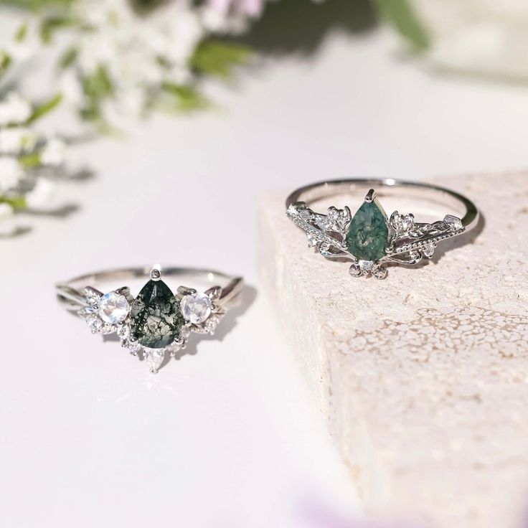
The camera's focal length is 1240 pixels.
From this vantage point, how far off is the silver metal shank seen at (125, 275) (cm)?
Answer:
~14.3 cm
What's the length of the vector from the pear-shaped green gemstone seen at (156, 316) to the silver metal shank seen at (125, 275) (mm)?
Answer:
~20 mm
